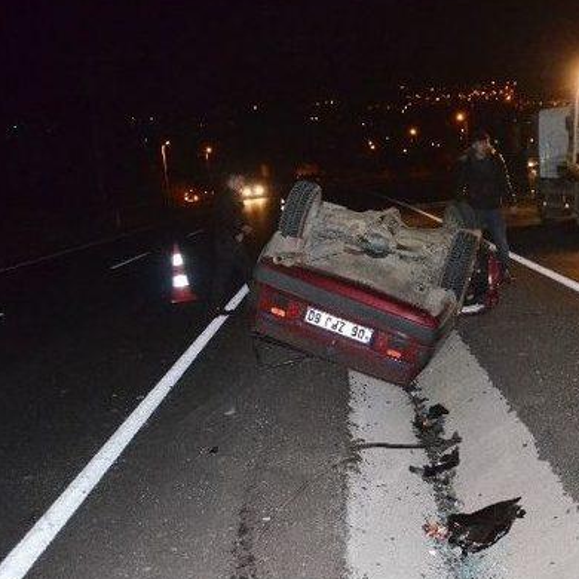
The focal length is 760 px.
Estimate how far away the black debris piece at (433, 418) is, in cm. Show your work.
Opposite edges: (414, 426), (448, 409)
Actual size: about 28.9 cm
Apparent size = sqrt((448 - 414)^2 + (426 - 409)^2) = 38 px
Depth = focal length * actual size / apparent size = 760 * 28.9 / 38 = 578.0 cm
